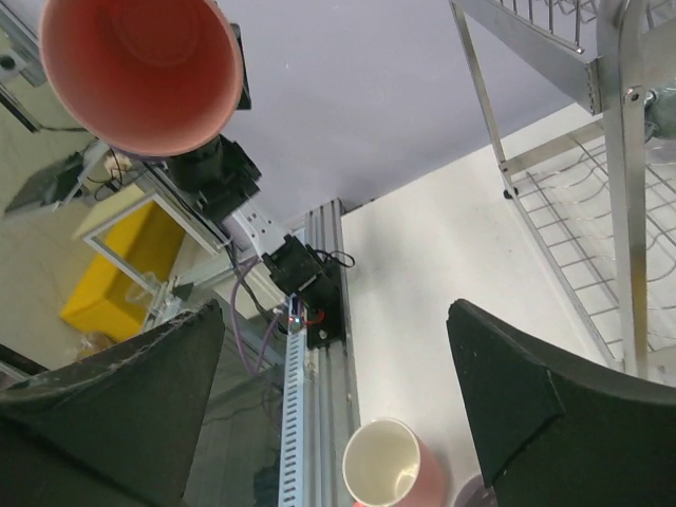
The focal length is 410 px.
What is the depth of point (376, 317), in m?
0.66
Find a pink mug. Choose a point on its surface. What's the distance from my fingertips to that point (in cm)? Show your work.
Where the fingertips would meet: pixel (335, 305), depth ≈ 14.9 cm
Pink mug: pixel (391, 469), depth ≈ 44.8 cm
Forward = object depth - fingertip depth = 44.8 - 14.9 = 29.9 cm
Right of the fingertips ≈ 5.8 cm
Down from the fingertips ≈ 21.6 cm
Distance = √(forward² + right² + down²) = √(29.9² + 5.8² + 21.6²) = 37.3 cm
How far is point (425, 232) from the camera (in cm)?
73.5
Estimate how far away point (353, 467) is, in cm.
40.7
